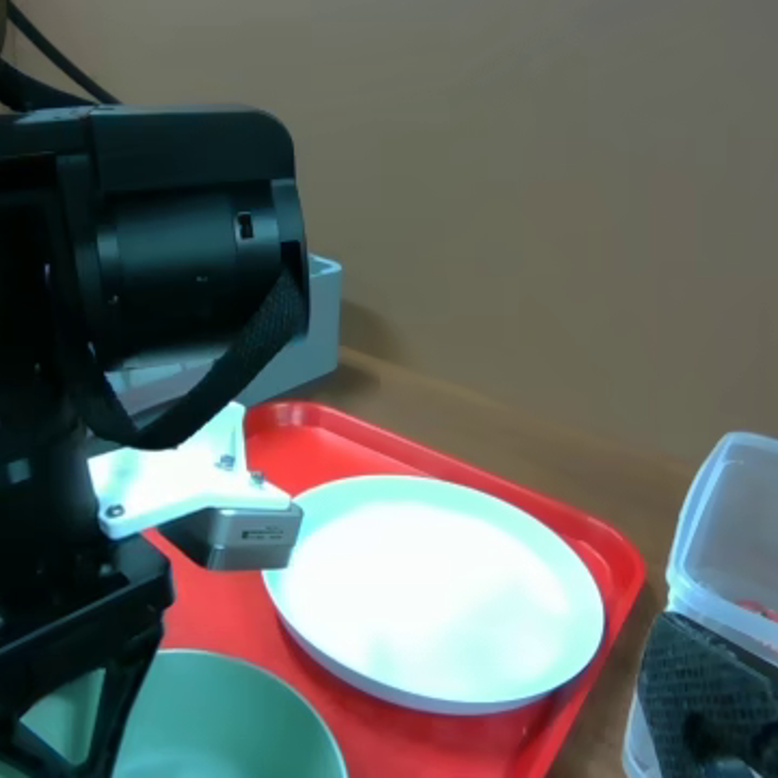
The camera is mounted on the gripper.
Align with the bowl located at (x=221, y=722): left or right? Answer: left
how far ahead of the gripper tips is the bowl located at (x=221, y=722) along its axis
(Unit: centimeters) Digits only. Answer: 12.6
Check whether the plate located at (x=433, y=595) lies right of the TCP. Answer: yes
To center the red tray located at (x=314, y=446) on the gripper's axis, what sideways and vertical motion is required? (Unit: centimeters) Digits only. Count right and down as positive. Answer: [0.5, 19.3]
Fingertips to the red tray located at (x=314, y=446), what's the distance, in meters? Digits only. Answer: 0.443
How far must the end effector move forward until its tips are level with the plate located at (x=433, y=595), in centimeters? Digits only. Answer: 23.4
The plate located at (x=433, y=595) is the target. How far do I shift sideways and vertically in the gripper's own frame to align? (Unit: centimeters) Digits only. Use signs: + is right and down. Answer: [7.0, 19.5]
